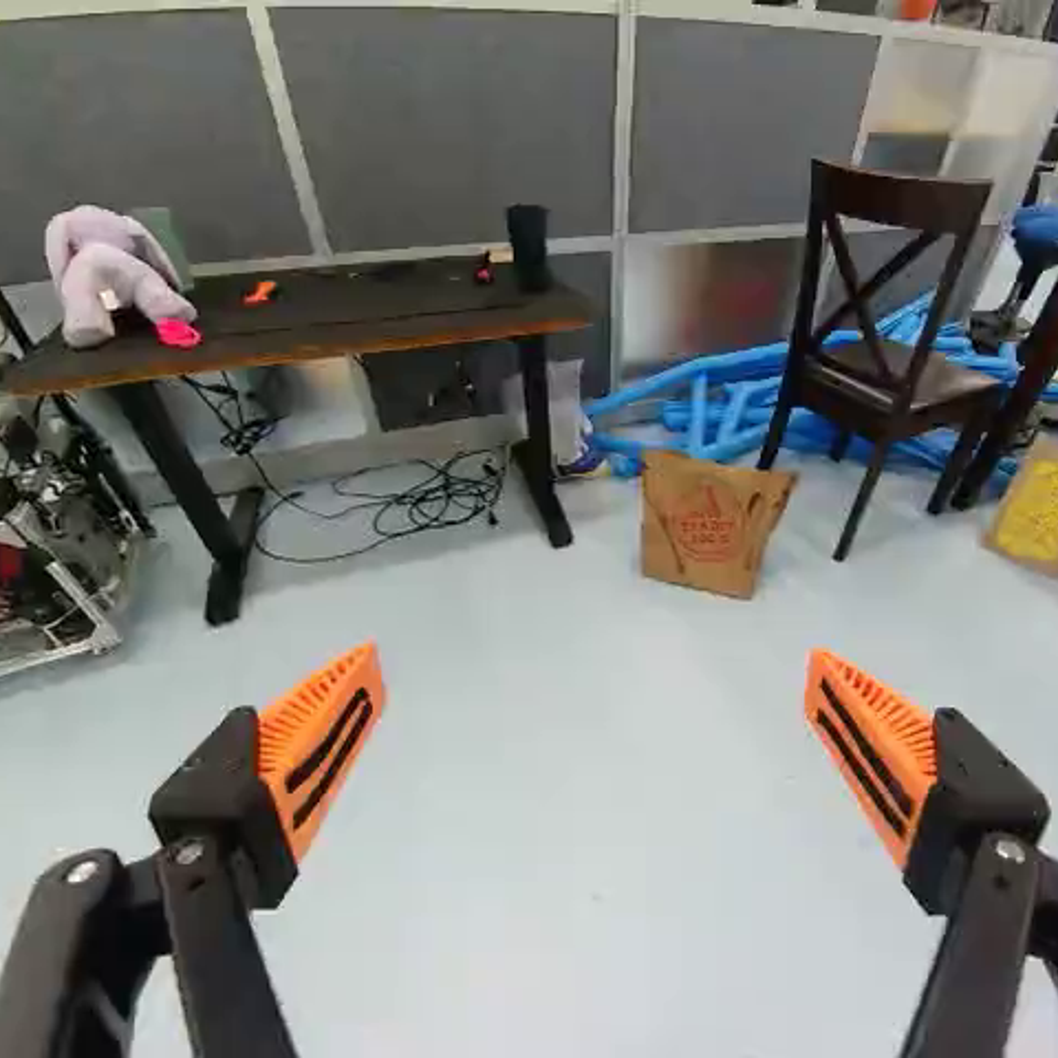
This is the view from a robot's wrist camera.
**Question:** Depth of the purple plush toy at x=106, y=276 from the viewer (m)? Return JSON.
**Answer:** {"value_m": 0.945}

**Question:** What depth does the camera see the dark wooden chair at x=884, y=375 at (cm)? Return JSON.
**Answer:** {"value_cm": 120.1}

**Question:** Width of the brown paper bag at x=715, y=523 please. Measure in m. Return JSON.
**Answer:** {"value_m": 0.317}

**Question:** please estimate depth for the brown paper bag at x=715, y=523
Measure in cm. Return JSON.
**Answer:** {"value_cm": 132.8}

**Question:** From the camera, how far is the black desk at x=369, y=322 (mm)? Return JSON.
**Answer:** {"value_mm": 1057}

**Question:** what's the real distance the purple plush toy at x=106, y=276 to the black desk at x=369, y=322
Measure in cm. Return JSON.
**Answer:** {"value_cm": 45.4}

